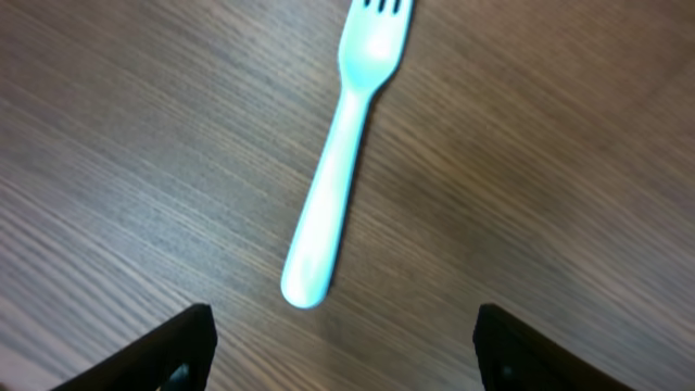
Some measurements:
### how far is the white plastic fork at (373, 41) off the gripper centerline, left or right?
It comes to 0.011 metres to the right.

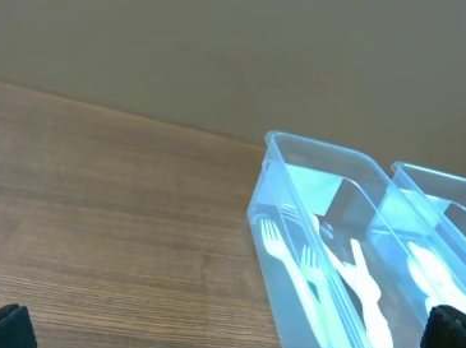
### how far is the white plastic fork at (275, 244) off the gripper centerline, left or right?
It comes to 0.039 metres to the right.

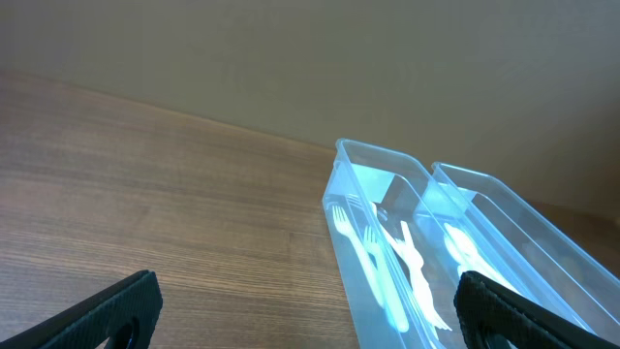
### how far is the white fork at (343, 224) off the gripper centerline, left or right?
It comes to 0.039 metres to the right.

